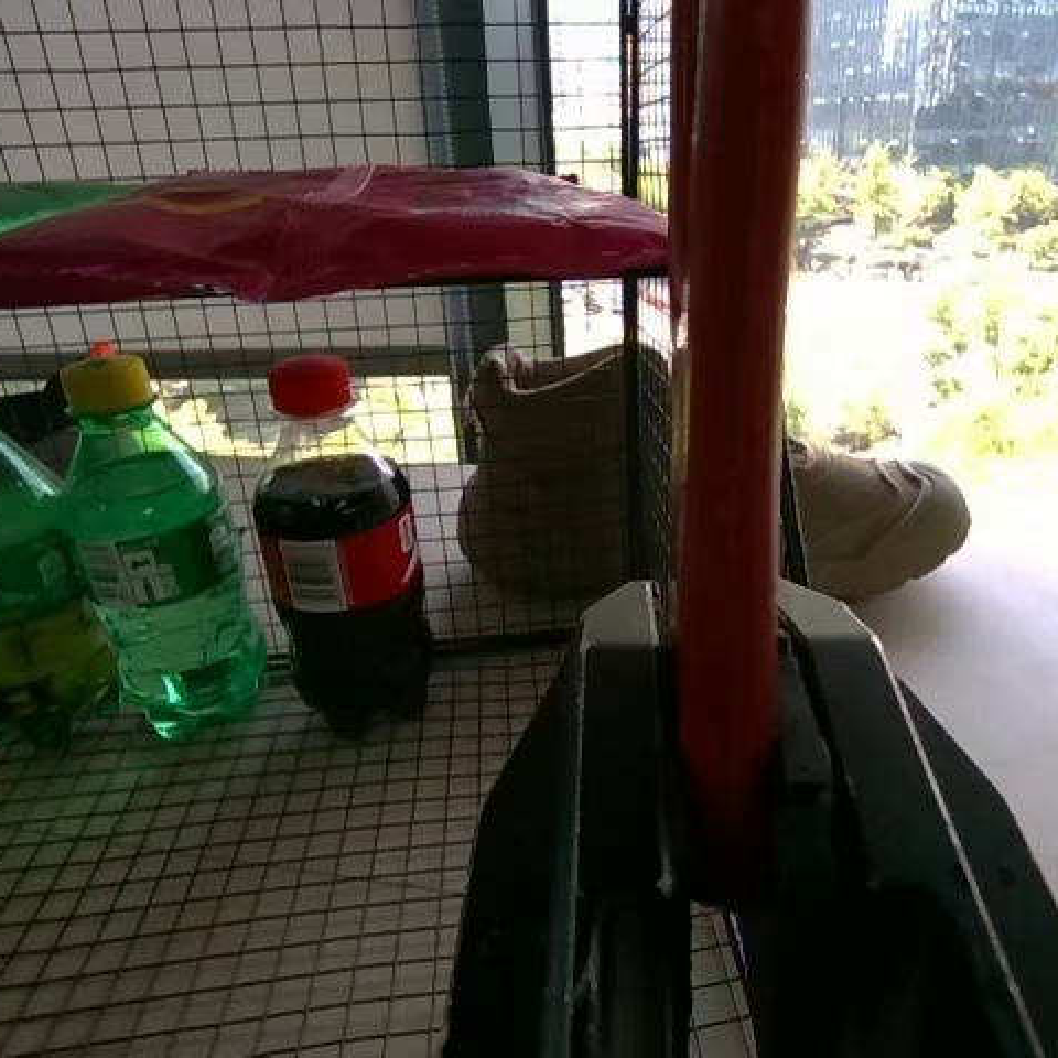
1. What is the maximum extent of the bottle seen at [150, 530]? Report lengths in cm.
14.9cm
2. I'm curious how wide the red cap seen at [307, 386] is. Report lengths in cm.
2.8cm
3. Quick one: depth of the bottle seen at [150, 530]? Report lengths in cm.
32.4cm
